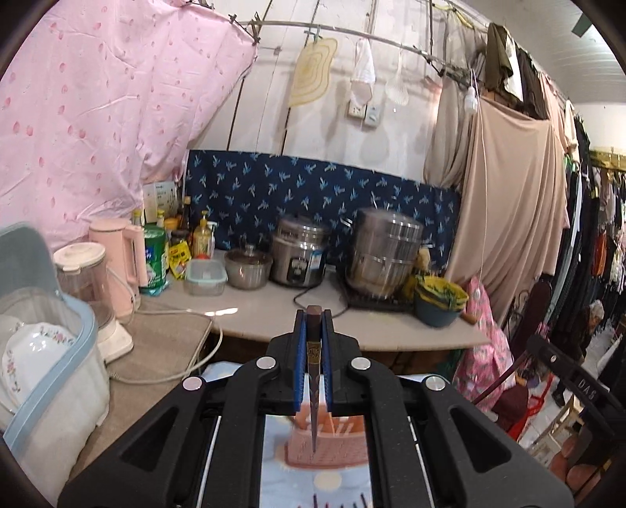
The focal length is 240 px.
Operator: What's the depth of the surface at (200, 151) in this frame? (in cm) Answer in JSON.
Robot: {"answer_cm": 100.9}
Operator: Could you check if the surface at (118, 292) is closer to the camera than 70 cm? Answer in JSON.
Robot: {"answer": true}
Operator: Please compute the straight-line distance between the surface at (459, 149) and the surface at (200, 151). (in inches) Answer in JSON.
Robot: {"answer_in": 52.8}
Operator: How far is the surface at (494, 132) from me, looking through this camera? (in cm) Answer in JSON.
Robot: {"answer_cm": 91.6}
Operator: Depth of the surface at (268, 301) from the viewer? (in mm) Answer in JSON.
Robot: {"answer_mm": 830}
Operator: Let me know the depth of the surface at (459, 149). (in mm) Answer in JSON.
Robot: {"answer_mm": 1039}
